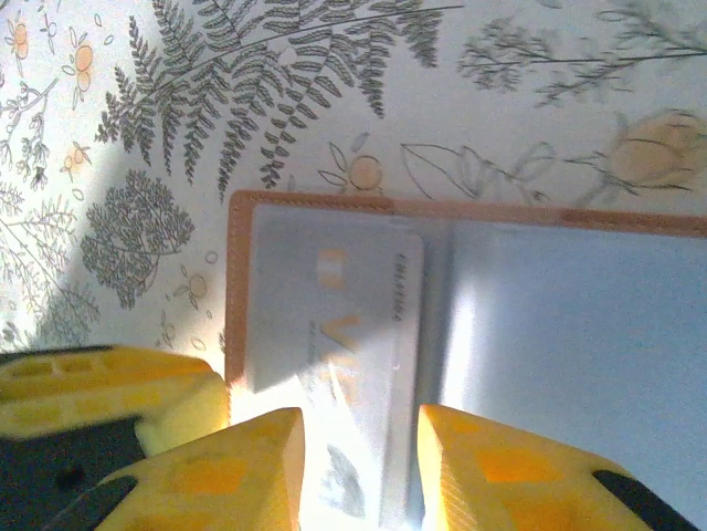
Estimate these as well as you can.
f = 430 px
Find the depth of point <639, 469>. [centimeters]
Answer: 9.3cm
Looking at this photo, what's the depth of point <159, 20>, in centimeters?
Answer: 16.7cm
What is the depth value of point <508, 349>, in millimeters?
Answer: 103mm
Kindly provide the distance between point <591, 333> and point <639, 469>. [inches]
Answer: 1.2in
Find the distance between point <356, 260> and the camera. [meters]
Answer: 0.122m
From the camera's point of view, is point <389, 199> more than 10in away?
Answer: nope
